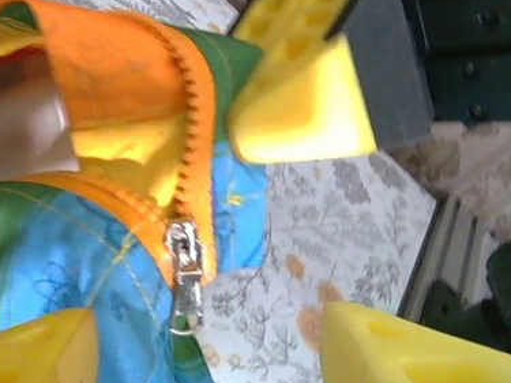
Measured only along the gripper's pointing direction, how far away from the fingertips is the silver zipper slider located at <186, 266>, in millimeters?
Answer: Roughly 33 millimeters
